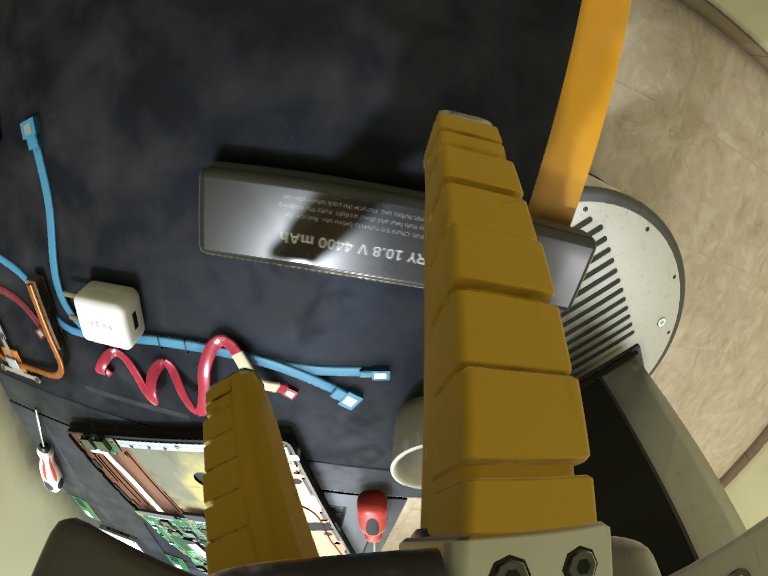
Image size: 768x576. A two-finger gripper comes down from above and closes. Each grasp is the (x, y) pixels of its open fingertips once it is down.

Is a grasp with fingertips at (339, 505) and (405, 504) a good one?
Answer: Yes

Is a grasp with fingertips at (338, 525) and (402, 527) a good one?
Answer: No

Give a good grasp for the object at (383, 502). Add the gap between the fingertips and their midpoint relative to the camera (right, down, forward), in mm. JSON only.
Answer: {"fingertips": [[347, 504], [396, 504]], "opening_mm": 45, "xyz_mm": [-11, 200, 318]}

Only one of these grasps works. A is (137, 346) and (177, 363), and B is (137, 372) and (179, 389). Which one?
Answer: B

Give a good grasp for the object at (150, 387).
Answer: [[138, 368], [177, 382]]

